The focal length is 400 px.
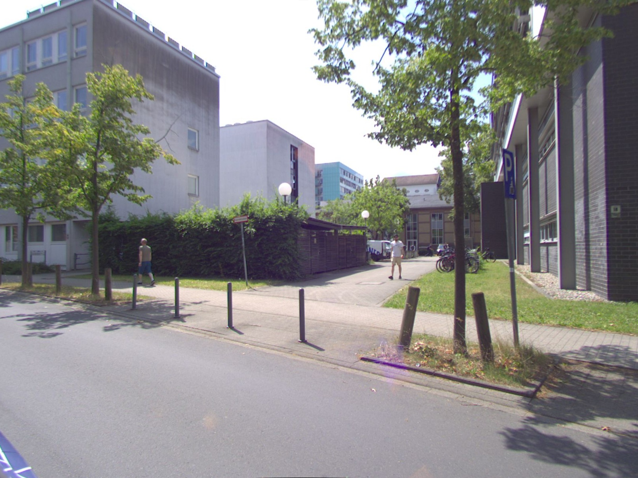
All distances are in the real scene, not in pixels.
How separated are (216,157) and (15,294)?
22.9m

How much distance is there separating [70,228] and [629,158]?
26.0 metres

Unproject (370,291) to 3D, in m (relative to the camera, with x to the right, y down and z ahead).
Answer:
(1.54, 1.54, 12.05)

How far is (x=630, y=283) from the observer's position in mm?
9624

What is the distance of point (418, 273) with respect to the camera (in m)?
18.8

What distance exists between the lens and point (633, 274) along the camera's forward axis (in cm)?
958

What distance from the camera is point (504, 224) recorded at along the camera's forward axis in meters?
35.8

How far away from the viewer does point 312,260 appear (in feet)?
62.1

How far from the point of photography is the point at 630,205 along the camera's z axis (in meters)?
9.65

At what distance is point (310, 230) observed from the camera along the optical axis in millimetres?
18694

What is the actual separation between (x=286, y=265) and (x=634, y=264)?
35.3 feet

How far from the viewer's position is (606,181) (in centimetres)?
997

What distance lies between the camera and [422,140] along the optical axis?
17.9ft

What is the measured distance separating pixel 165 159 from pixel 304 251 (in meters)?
7.61

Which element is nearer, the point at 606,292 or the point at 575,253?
the point at 606,292

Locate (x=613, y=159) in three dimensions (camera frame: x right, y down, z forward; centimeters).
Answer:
(704, -184, 979)

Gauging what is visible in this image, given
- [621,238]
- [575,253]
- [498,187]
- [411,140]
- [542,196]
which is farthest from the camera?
[498,187]

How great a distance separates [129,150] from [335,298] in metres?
7.30

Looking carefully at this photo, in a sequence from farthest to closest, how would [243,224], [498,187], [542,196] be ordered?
[498,187], [542,196], [243,224]

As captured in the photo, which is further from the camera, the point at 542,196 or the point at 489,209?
the point at 489,209

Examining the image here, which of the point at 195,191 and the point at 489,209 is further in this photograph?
the point at 489,209

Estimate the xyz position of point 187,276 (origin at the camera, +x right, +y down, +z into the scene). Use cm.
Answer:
(-595, 164, 1775)

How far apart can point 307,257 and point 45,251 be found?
18.2 metres
